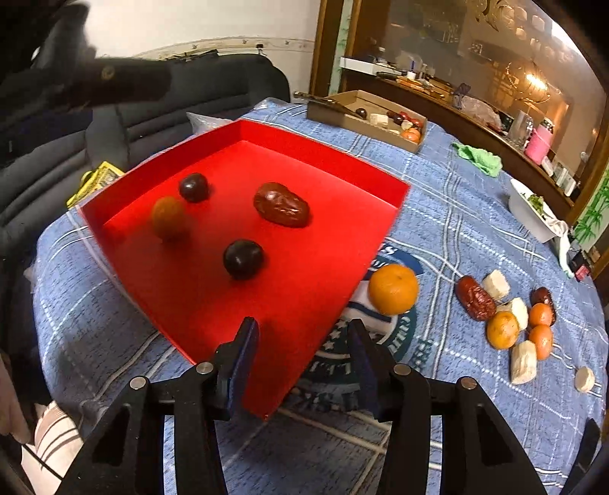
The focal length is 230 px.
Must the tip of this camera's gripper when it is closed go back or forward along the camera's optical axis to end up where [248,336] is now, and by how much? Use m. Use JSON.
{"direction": "back", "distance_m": 0.029}

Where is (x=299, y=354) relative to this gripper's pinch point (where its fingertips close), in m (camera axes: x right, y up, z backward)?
(-0.002, -0.018, -0.002)

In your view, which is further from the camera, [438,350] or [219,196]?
[219,196]

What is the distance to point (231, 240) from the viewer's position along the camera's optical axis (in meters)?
0.18

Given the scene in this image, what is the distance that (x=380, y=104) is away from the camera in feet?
1.64

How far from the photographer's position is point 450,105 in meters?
0.60

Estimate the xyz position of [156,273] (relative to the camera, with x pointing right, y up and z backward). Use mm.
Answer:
(-108, -8, -150)

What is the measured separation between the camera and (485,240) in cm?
22.3

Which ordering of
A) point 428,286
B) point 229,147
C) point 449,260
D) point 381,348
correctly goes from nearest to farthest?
point 381,348
point 428,286
point 449,260
point 229,147

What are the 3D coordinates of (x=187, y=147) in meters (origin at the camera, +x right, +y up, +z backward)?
(-0.129, 0.131, -0.219)

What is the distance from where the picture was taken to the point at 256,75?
884 millimetres

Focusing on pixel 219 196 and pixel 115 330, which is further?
pixel 219 196

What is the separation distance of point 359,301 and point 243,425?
0.11 m

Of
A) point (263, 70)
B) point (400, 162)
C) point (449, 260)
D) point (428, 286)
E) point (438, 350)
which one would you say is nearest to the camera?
point (438, 350)

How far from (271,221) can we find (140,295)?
4.72 inches

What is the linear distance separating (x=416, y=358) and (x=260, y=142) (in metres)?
0.29

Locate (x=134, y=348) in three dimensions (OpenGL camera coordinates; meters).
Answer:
(-0.106, -0.055, -0.114)

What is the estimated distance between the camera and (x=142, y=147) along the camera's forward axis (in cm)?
72.1

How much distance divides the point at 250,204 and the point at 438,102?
883 millimetres

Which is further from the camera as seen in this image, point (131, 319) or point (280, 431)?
point (131, 319)

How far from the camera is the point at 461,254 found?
8.00 inches

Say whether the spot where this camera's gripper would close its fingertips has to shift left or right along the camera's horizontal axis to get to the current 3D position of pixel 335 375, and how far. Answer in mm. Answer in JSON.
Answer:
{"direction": "right", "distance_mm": 19}

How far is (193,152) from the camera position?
23.0 cm

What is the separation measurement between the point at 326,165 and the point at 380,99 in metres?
0.45

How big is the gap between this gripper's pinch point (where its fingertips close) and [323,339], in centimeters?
1.9

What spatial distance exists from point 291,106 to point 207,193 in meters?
0.30

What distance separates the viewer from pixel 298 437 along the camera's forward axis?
100 millimetres
